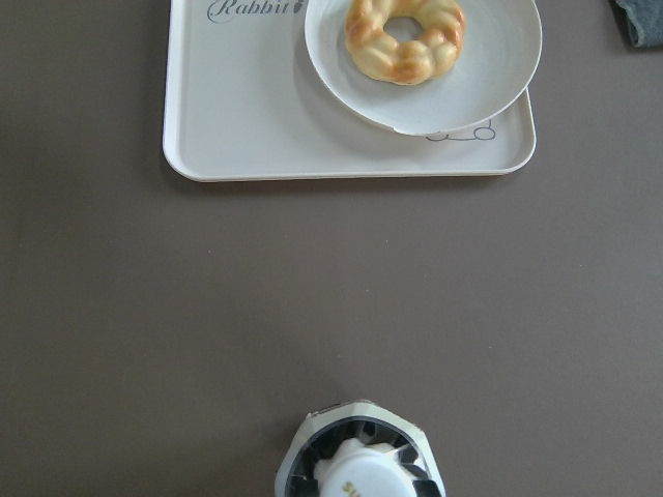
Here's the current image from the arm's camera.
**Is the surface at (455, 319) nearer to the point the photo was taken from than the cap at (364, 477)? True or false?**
false

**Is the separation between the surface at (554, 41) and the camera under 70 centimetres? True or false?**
true

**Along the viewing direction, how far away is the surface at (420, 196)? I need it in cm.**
39.8 centimetres

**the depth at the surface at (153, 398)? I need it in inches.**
13.8 inches

